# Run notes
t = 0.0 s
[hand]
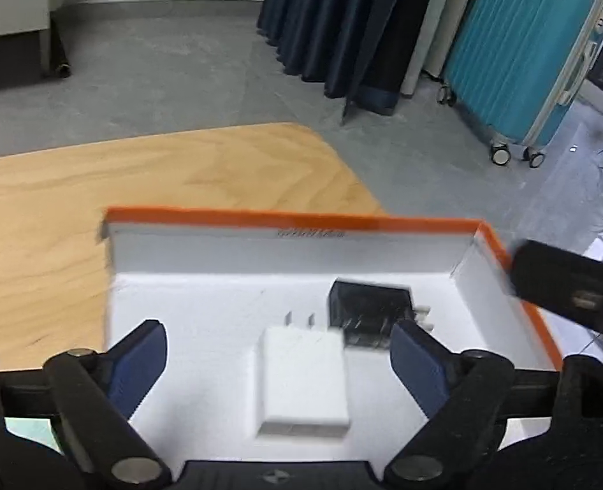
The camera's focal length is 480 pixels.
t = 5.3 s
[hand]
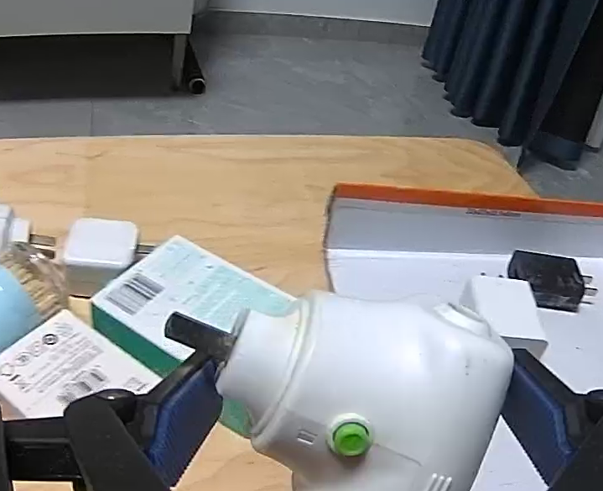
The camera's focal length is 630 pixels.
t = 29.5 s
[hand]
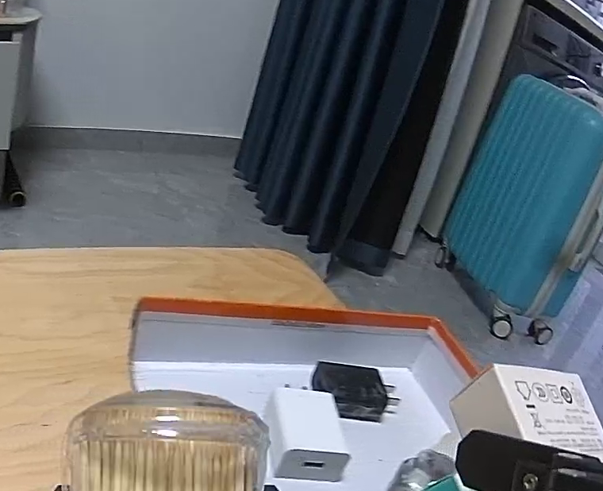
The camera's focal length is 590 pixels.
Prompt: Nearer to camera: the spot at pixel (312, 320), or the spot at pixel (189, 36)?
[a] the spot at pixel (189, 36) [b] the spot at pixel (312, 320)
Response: [b] the spot at pixel (312, 320)

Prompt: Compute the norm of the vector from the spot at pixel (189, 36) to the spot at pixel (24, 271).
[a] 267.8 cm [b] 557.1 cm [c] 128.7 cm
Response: [c] 128.7 cm

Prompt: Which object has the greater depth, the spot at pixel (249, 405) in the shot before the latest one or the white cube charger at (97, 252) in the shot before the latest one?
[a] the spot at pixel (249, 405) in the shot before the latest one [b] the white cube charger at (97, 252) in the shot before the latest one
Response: [b] the white cube charger at (97, 252) in the shot before the latest one

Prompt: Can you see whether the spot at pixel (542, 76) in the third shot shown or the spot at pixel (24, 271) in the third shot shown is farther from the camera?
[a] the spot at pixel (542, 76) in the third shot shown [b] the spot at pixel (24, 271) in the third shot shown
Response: [a] the spot at pixel (542, 76) in the third shot shown

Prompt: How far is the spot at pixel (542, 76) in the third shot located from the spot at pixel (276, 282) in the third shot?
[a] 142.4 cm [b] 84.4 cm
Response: [a] 142.4 cm

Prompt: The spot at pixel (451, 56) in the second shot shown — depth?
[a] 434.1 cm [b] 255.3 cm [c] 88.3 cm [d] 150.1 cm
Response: [d] 150.1 cm

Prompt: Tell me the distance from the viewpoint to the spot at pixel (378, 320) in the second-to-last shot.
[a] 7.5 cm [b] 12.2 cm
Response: [b] 12.2 cm

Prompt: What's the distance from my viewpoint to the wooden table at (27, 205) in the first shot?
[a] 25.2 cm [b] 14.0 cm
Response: [a] 25.2 cm

